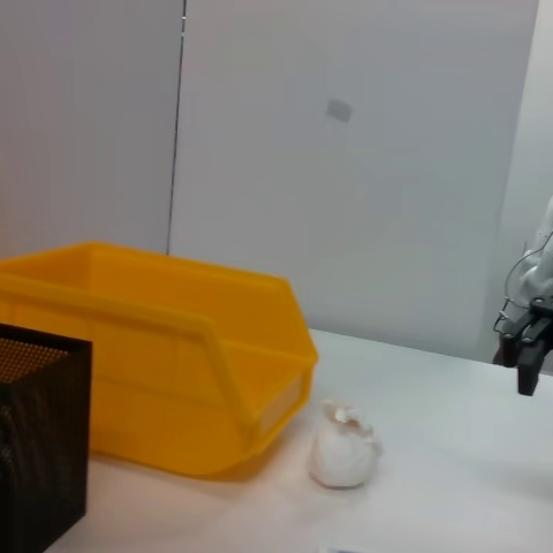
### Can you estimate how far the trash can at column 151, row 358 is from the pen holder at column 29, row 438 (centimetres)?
10.6 centimetres.

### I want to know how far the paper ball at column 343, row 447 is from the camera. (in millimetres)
497 millimetres.

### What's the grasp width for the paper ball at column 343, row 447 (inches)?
2.0 inches.

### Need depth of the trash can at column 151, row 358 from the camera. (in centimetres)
45.2 centimetres.

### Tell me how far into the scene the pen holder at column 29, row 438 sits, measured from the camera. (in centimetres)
35.6 centimetres.

